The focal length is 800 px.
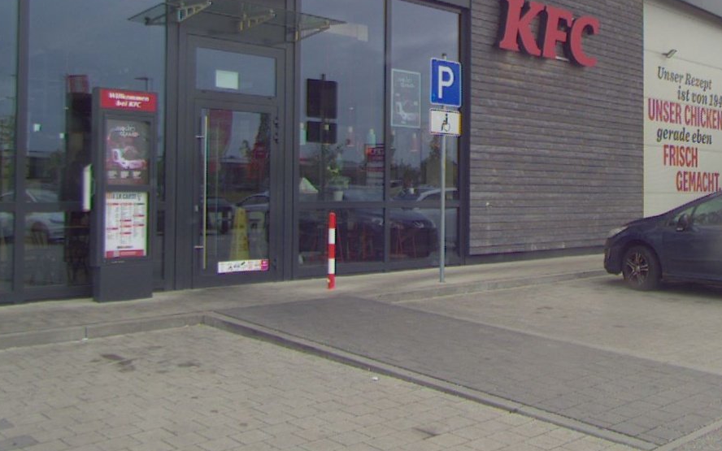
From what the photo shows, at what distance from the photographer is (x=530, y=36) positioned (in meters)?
13.9

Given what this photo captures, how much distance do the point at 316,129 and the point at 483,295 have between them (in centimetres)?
470

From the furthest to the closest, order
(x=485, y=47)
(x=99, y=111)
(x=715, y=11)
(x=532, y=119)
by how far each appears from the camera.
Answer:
(x=715, y=11)
(x=532, y=119)
(x=485, y=47)
(x=99, y=111)

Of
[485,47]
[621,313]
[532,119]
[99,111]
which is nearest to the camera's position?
[621,313]

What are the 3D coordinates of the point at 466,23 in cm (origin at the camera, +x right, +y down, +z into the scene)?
(175, -322, 1300)

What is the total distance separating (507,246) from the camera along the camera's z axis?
14.0 meters

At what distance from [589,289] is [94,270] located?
5.90m

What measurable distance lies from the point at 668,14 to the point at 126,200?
43.3ft

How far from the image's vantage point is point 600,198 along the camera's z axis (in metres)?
15.6

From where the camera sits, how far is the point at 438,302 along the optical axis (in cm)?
912

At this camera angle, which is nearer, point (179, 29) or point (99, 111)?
point (99, 111)

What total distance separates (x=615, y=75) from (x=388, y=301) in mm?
9595

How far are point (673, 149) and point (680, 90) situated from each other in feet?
4.47

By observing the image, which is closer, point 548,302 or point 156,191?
point 548,302

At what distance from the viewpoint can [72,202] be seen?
9341mm

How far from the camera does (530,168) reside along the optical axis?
560 inches

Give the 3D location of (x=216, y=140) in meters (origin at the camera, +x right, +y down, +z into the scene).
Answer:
(-7.36, -4.31, 42.62)

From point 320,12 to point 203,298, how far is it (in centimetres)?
391

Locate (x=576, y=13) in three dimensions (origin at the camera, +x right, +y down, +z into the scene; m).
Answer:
(4.06, -3.86, 14.60)

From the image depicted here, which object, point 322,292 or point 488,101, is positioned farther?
point 488,101

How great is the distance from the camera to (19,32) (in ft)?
28.8

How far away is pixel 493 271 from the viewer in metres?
11.3

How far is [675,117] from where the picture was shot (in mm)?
17679
